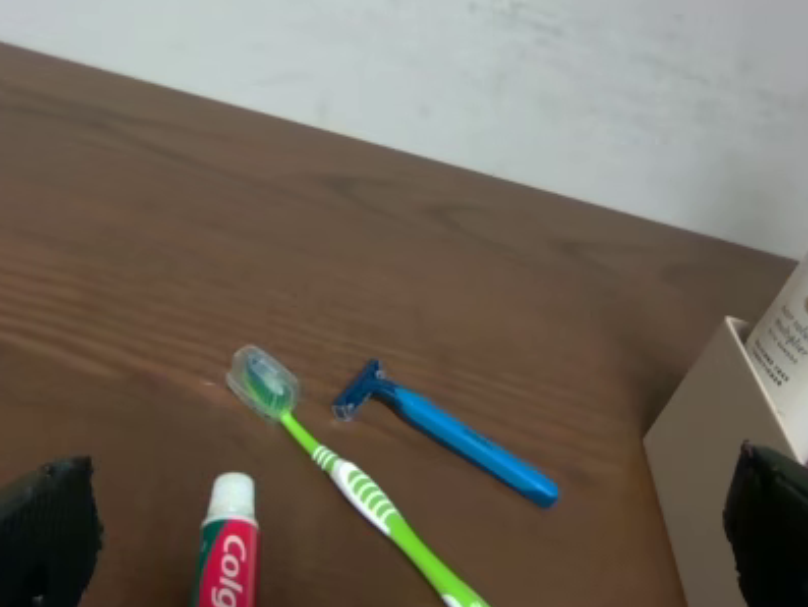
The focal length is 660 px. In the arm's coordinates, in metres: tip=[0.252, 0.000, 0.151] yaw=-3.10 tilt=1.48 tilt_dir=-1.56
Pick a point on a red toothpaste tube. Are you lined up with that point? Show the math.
Red toothpaste tube: pixel (228, 532)
Going straight down, the gripper lands: below the image
Gap right in the image ≈ -0.020 m
Gap up in the image ≈ 0.086 m
Image right, in the arm's axes = (cos(yaw), sin(yaw)) = (cos(-3.10), sin(-3.10)) = (-0.999, -0.042)
Image up, in the arm's axes = (-sin(yaw), cos(yaw)) = (0.042, -0.999)
Move = gap right · image right + gap up · image up = -0.020 · (-0.999, -0.042) + 0.086 · (0.042, -0.999) = (0.024, -0.085) m
Target = tip + move = (0.252, 0.000) + (0.024, -0.085) = (0.276, -0.085) m
Length of the move = √(0.024² + (-0.085)²) = 0.088 m
Lined up (within 0.02 m)? 0.088 ≥ 0.02, so no
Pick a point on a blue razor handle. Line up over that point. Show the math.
Blue razor handle: pixel (442, 426)
Going straight down, the gripper lands: below the image
Gap right in the image ≈ 0.068 m
Gap up in the image ≈ 0.167 m
Image right, in the arm's axes = (cos(yaw), sin(yaw)) = (cos(-3.10), sin(-3.10)) = (-0.999, -0.042)
Image up, in the arm's axes = (-sin(yaw), cos(yaw)) = (0.042, -0.999)
Move = gap right · image right + gap up · image up = 0.068 · (-0.999, -0.042) + 0.167 · (0.042, -0.999) = (-0.061, -0.170) m
Target = tip + move = (0.252, 0.000) + (-0.061, -0.170) = (0.191, -0.170) m
Length of the move = √((-0.061)² + (-0.170)²) = 0.181 m
Lined up already (within 0.02 m)? 0.181 ≥ 0.02, so no
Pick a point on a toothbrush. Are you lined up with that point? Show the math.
Toothbrush: pixel (261, 381)
Going straight down, the gripper lands: below the image
Gap right in the image ≈ -0.023 m
Gap up in the image ≈ 0.172 m
Image right, in the arm's axes = (cos(yaw), sin(yaw)) = (cos(-3.10), sin(-3.10)) = (-0.999, -0.042)
Image up, in the arm's axes = (-sin(yaw), cos(yaw)) = (0.042, -0.999)
Move = gap right · image right + gap up · image up = -0.023 · (-0.999, -0.042) + 0.172 · (0.042, -0.999) = (0.030, -0.171) m
Target = tip + move = (0.252, 0.000) + (0.030, -0.171) = (0.282, -0.171) m
Length of the move = √(0.030² + (-0.171)²) = 0.174 m
Lined up (within 0.02 m)? 0.174 ≥ 0.02, so no
